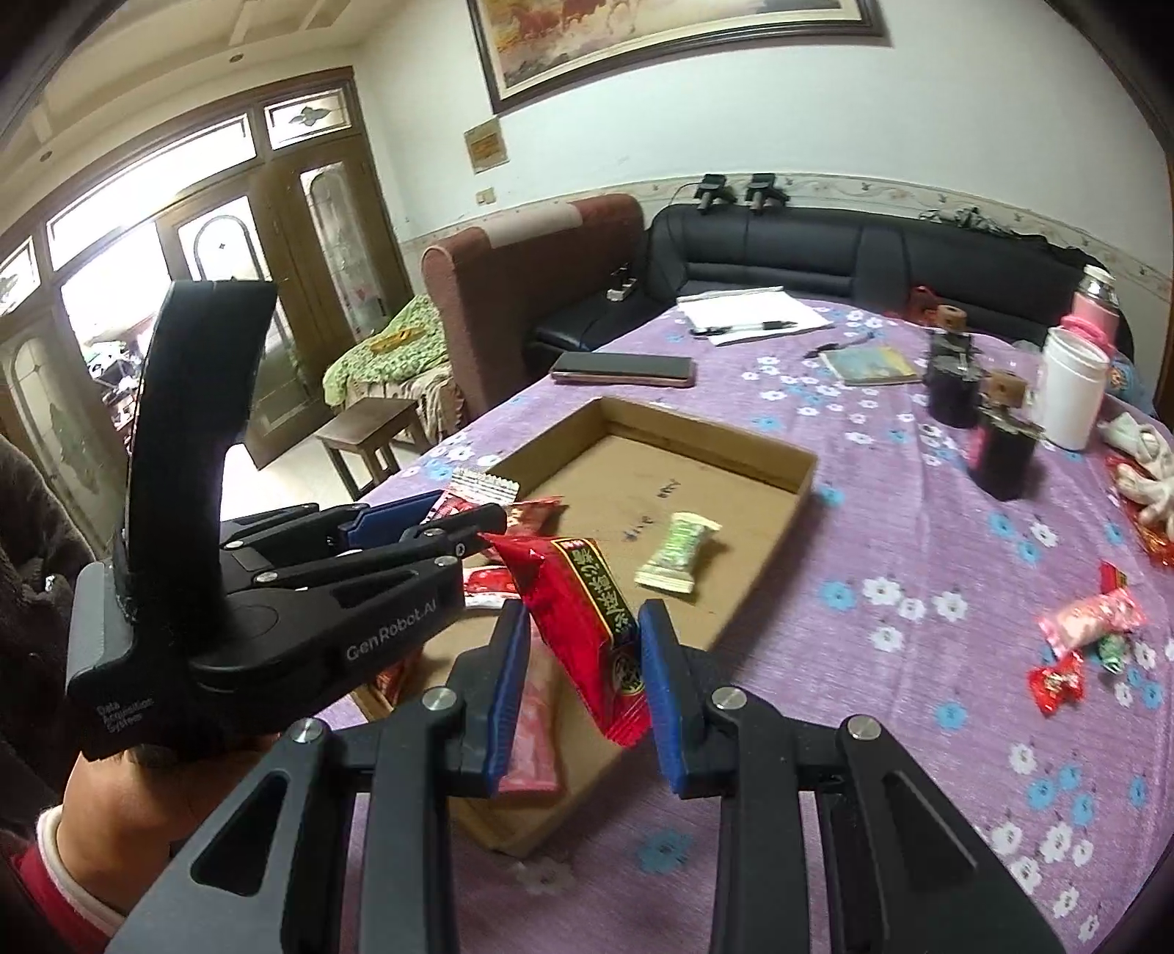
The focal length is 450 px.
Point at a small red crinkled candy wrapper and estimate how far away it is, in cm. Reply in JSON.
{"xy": [564, 581], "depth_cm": 11.0}
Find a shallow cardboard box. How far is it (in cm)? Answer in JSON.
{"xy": [625, 465], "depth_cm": 37.0}
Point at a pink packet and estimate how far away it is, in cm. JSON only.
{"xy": [532, 759], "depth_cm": 18.1}
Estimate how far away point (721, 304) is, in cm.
63.3
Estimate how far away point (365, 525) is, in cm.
17.0
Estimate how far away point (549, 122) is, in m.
1.637
